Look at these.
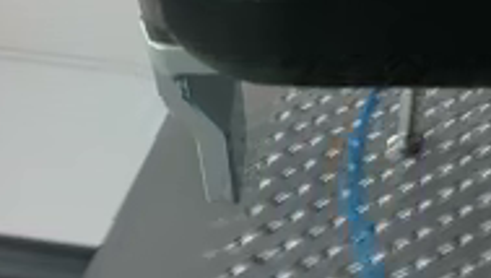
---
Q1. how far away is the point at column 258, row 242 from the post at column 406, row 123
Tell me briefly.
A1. Approximately 106 mm.

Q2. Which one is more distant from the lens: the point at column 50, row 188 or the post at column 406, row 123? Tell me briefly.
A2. The point at column 50, row 188 is the more distant one.

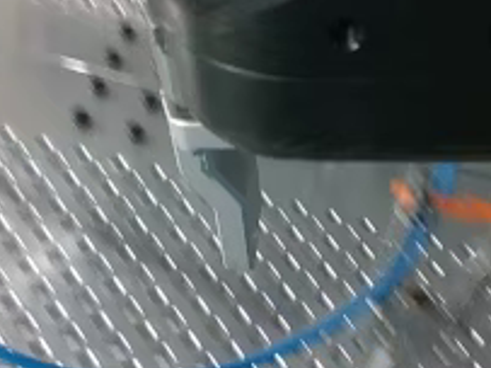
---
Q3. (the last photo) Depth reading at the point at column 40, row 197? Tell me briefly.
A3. It's about 387 mm away.

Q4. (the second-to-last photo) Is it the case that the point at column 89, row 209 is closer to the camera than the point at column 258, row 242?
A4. No.

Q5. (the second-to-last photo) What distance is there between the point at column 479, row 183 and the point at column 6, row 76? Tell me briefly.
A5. They're about 1460 mm apart.

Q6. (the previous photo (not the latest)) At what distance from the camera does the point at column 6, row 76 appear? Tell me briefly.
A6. Estimated at 1709 mm.

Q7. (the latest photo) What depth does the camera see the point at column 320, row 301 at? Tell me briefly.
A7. It's 369 mm away.

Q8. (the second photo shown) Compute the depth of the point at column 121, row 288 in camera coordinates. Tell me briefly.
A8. It's about 354 mm away.

